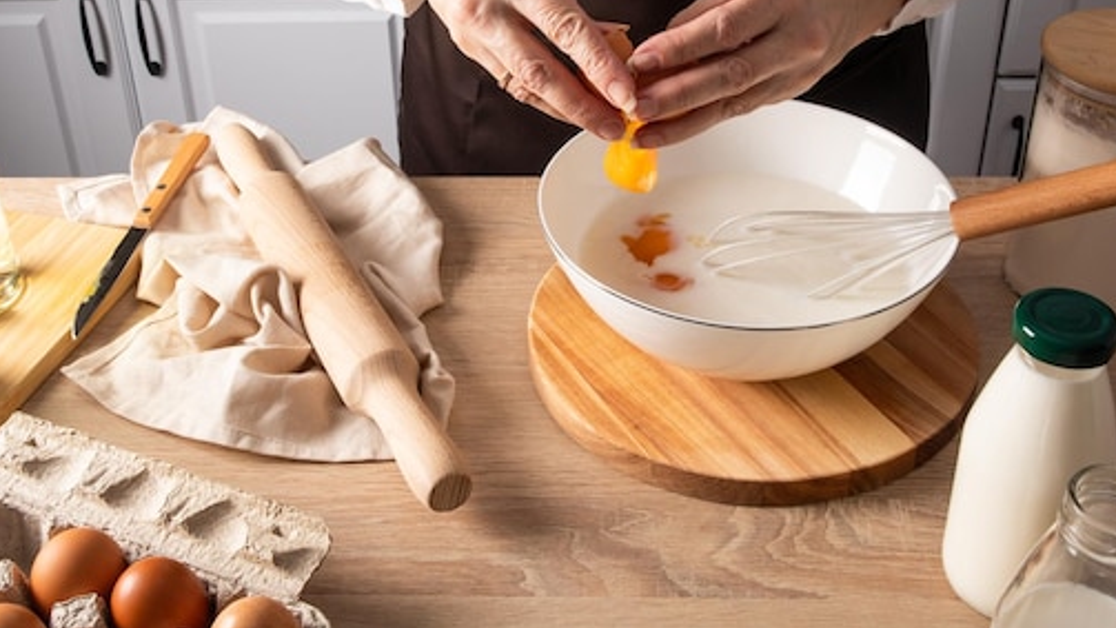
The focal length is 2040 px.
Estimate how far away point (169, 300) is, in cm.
126.6
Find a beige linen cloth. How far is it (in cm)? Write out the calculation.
Location: (251, 305)
Edges: (65, 367), (438, 278)
Span in the image = sqrt((438 - 65)^2 + (367 - 278)^2) = 383 px
Real span ≈ 23.1 cm
Depth = focal length * real span / span in the image = 2040 * 23.1 / 383 = 123.0 cm
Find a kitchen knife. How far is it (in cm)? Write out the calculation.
Location: (136, 234)
Edges: (74, 338), (200, 134)
Span in the image = sqrt((200 - 74)^2 + (338 - 134)^2) = 240 px
Real span ≈ 15.2 cm
Depth = focal length * real span / span in the image = 2040 * 15.2 / 240 = 129.2 cm
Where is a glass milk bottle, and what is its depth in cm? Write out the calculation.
Location: (1030, 438)
Edges: (966, 602), (1088, 296)
Span in the image = sqrt((1088 - 966)^2 + (602 - 296)^2) = 329 px
Real span ≈ 16.4 cm
Depth = focal length * real span / span in the image = 2040 * 16.4 / 329 = 101.7 cm
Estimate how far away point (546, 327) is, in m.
1.232
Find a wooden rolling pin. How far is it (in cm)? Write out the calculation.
Location: (345, 320)
Edges: (229, 125), (455, 507)
Span in the image = sqrt((455 - 229)^2 + (507 - 125)^2) = 444 px
Real span ≈ 26.0 cm
Depth = focal length * real span / span in the image = 2040 * 26.0 / 444 = 119.5 cm
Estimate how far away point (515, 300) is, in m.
1.282
